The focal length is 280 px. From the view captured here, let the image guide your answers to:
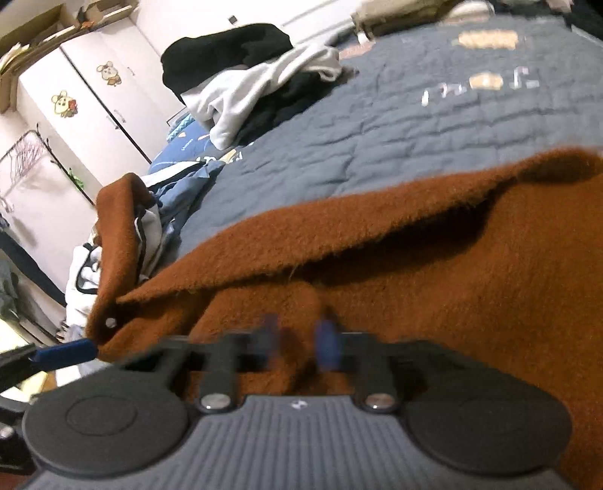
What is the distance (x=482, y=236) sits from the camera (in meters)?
0.130

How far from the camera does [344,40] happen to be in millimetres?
1185

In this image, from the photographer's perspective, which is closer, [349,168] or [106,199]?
[349,168]

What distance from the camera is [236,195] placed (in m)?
0.415

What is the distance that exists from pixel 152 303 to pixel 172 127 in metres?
1.129

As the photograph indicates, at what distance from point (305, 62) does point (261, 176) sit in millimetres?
356

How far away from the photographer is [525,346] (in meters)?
0.091

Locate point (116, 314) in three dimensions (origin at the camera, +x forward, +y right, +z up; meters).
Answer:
(0.281, -0.219, -0.074)

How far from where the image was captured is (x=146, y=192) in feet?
1.385

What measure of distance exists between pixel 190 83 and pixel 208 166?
0.316 m

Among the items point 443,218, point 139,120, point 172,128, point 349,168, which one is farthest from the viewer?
point 139,120

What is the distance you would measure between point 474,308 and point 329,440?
0.328ft

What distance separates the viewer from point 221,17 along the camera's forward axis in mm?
1446

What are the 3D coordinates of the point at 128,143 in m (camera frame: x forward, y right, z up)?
(1.682, -1.258, 0.812)

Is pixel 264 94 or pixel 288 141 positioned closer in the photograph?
pixel 288 141

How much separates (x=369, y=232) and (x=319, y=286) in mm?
48

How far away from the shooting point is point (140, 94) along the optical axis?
170.8 centimetres

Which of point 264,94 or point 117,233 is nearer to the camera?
point 117,233

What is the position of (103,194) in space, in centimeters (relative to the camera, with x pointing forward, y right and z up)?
(38.2, -32.9, 10.0)

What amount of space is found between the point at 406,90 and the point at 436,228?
1.164 feet

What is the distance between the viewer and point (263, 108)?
583 mm

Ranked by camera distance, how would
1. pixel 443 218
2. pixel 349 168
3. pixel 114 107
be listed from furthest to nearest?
1. pixel 114 107
2. pixel 349 168
3. pixel 443 218

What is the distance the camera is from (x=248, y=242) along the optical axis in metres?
0.204
